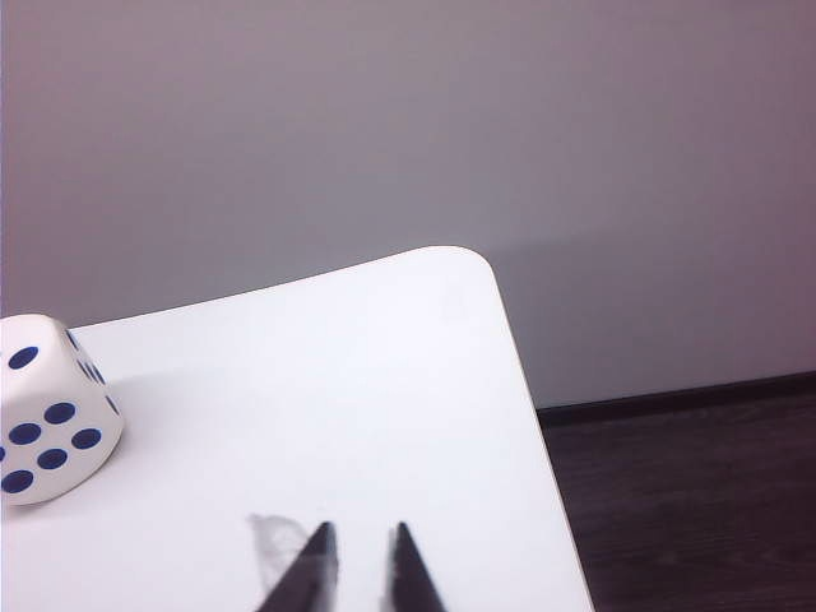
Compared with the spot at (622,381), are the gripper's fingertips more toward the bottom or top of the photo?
bottom

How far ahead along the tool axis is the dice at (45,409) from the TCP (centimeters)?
17.7 centimeters

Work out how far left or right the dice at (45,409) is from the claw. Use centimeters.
19.8 centimeters to the left

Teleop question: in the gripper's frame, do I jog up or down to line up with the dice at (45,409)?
down

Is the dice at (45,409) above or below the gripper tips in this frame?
above

